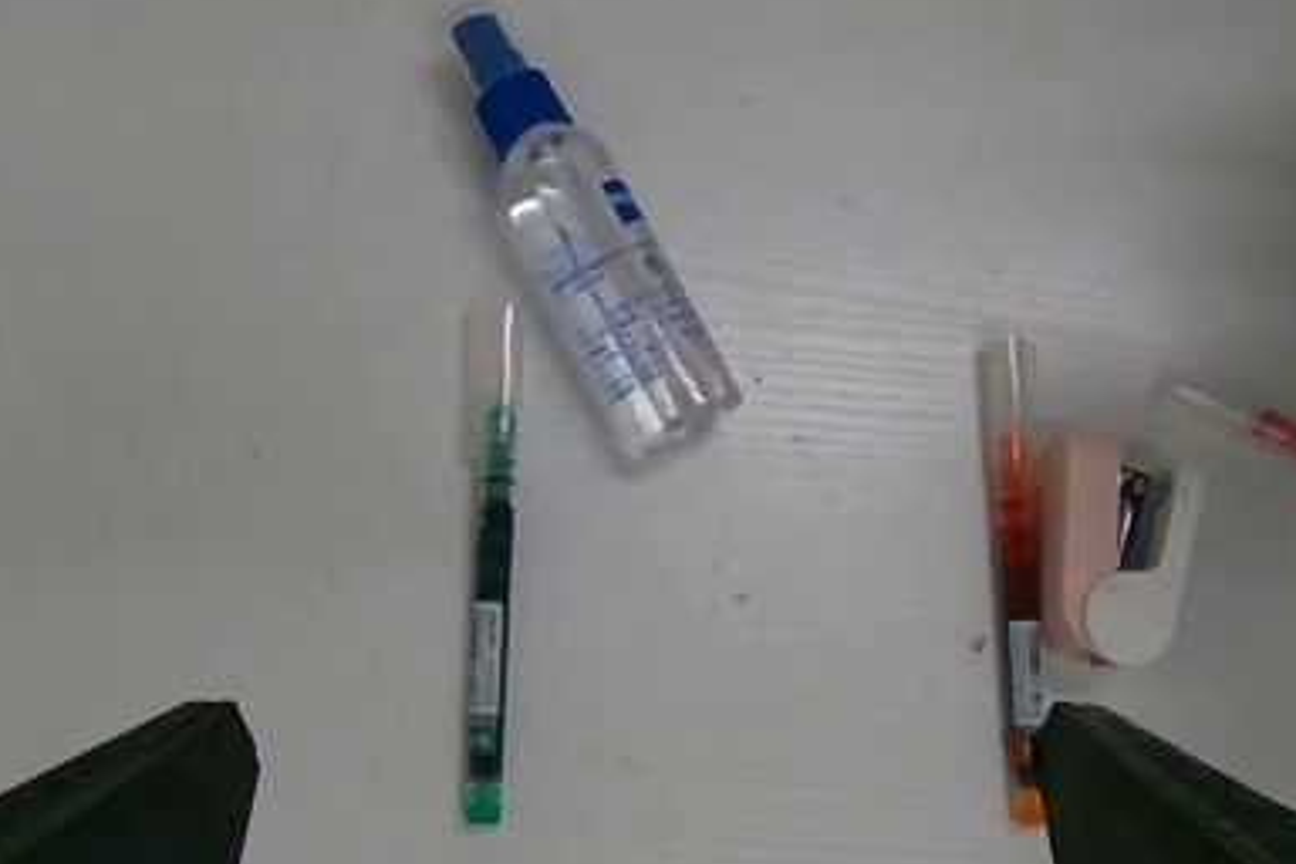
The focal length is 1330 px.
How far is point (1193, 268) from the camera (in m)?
0.401
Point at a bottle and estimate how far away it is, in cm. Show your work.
Pixel: (622, 315)
Edge pixels: (461, 21), (687, 440)
Size in pixels = sqrt((687 - 461)**2 + (440 - 21)**2) = 476 px
Actual size ~ 12.9 cm
Depth = focal length * actual size / size in pixels = 1330 * 12.9 / 476 = 36.0 cm
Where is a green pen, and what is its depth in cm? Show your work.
Pixel: (501, 372)
Edge pixels: (486, 825), (497, 319)
Size in pixels = sqrt((497 - 486)**2 + (825 - 319)**2) = 506 px
Actual size ~ 13.7 cm
Depth = focal length * actual size / size in pixels = 1330 * 13.7 / 506 = 36.0 cm
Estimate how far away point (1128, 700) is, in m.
0.380
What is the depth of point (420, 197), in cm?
36.5
